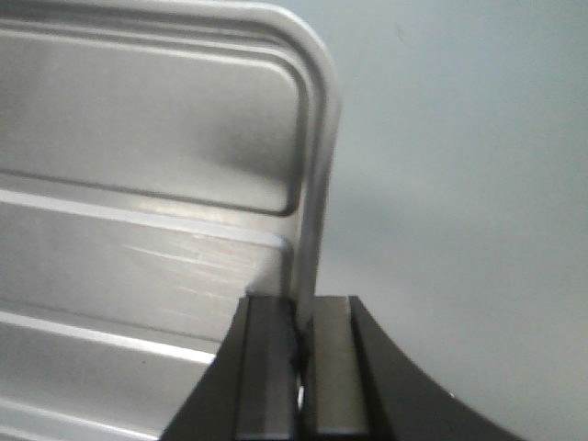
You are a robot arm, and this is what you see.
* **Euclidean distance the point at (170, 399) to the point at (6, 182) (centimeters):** 8.4
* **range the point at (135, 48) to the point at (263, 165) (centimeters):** 4.1
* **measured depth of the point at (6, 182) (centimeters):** 13.5
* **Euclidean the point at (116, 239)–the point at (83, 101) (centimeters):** 3.9
